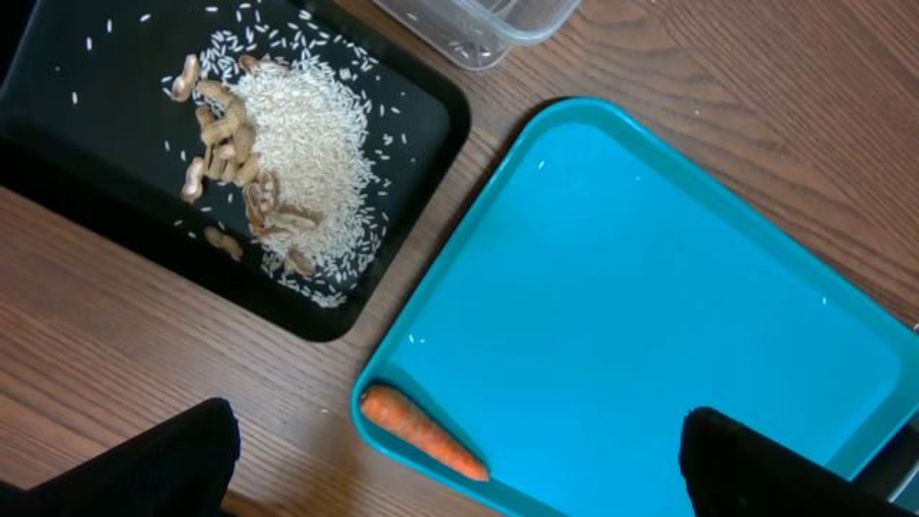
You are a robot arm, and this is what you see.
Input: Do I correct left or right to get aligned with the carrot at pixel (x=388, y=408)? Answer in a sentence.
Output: The side of the gripper that the carrot at pixel (x=388, y=408) is on is the left.
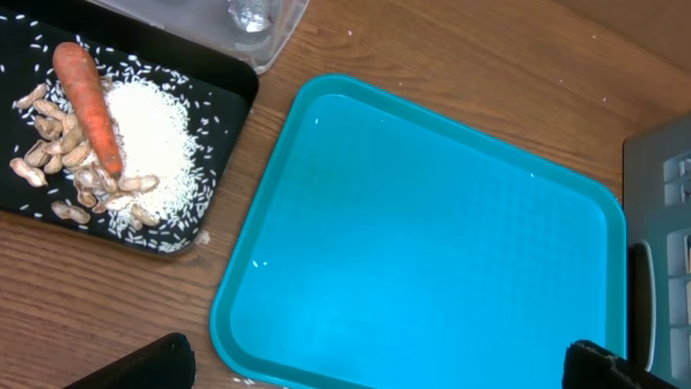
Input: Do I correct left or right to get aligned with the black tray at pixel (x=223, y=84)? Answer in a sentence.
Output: The side of the gripper that the black tray at pixel (x=223, y=84) is on is the left.
